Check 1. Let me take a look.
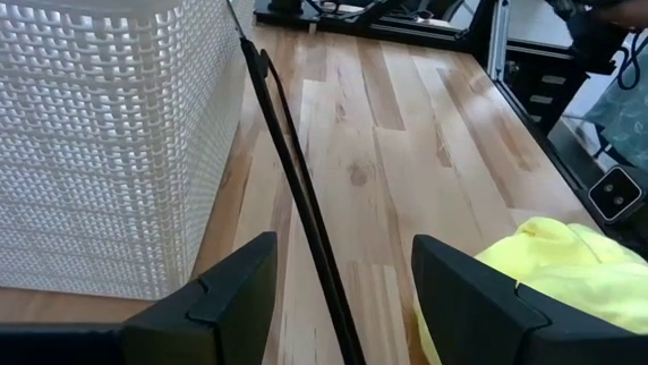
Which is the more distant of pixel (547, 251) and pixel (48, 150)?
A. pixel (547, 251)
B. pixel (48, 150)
A
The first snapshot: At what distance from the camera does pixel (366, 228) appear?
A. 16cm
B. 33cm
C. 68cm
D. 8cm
B
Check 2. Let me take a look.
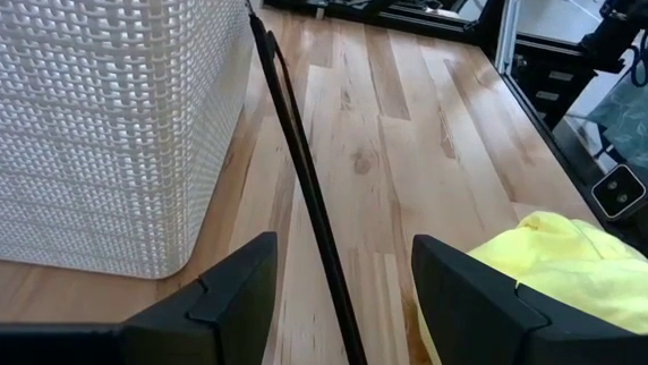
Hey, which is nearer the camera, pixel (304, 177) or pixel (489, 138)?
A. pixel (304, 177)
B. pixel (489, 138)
A
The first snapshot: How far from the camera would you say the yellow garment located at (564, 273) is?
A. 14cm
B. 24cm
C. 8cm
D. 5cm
B
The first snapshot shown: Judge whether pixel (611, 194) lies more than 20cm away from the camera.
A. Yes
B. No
A
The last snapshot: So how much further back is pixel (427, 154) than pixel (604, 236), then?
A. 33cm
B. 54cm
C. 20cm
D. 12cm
D
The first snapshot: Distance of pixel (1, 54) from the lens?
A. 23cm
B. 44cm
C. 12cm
C
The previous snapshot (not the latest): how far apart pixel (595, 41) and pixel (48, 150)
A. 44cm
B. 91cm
B
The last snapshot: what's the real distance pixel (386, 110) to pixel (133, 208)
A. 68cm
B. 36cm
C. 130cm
B
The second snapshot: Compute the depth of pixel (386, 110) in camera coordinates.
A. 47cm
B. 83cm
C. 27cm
A
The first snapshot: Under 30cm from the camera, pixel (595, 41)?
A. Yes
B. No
B
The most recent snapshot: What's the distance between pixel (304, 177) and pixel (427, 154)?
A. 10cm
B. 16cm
B
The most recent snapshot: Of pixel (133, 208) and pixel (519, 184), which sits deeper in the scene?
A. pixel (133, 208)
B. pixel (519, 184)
B
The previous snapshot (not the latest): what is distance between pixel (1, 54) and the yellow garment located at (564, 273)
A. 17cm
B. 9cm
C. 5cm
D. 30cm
D
